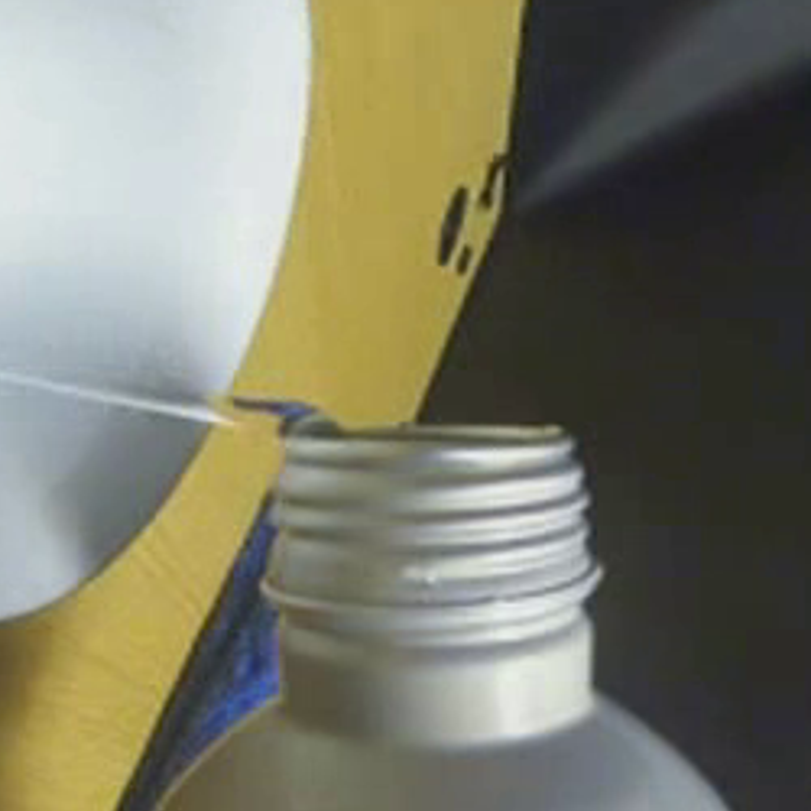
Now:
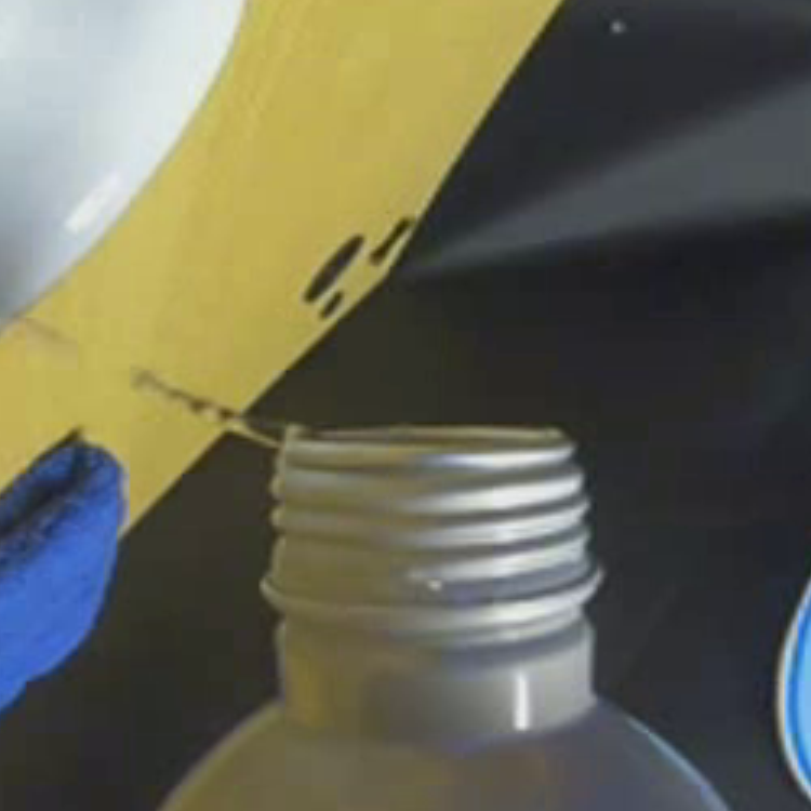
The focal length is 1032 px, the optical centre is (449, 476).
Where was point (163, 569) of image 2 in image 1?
hidden
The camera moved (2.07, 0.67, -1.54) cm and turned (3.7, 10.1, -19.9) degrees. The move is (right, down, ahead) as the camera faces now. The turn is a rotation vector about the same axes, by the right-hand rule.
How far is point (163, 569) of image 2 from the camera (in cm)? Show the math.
Match in image 1: hidden, so can't triangulate
Depth ≈ 54.0 cm
